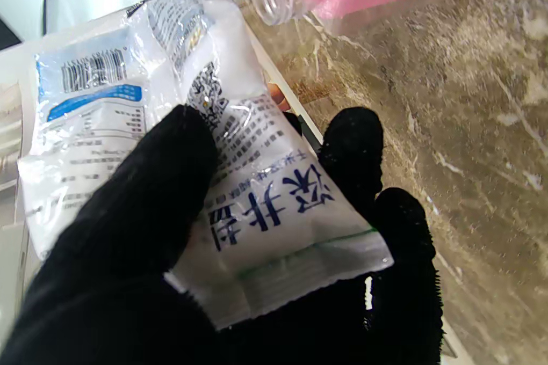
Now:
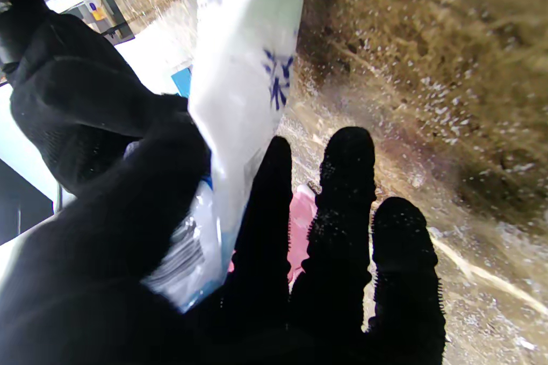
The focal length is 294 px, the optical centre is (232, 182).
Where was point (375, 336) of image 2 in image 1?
on the gripper
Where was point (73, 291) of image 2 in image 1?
on the gripper
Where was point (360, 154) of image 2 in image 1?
moved
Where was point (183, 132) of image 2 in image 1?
moved
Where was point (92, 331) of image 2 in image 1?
on the gripper
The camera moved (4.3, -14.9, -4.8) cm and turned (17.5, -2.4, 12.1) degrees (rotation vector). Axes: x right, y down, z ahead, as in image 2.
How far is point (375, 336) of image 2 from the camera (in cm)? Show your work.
Same point in image 1: it moves with the camera, so can't triangulate
Depth by eye ≈ 9.8 cm
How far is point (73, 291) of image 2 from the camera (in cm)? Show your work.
Same point in image 1: it moves with the camera, so can't triangulate
Depth by eye ≈ 5.5 cm
